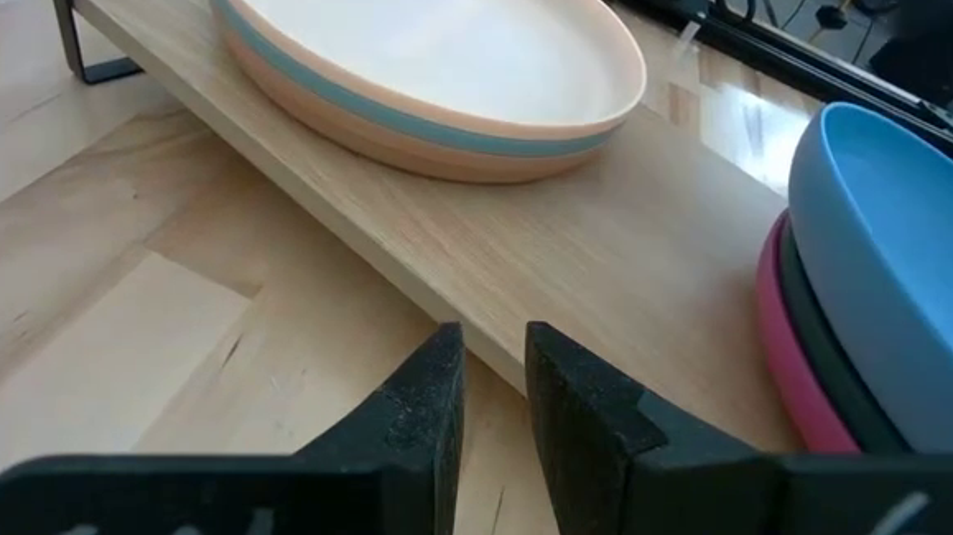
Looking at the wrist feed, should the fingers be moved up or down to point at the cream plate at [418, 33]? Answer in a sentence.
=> For the fingers to point right at the cream plate at [418, 33], the wrist-cam view says move up.
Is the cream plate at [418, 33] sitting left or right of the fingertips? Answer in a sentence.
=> In the photo, the cream plate at [418, 33] is found to the left of the gripper.
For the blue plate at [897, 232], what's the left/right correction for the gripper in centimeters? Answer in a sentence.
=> Measured sideways from the fingers, the position of the blue plate at [897, 232] is 17.9 cm to the right.
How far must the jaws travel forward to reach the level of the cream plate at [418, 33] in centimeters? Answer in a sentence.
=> Along the tool axis, the cream plate at [418, 33] sits beyond the tool tip by 16.2 cm.
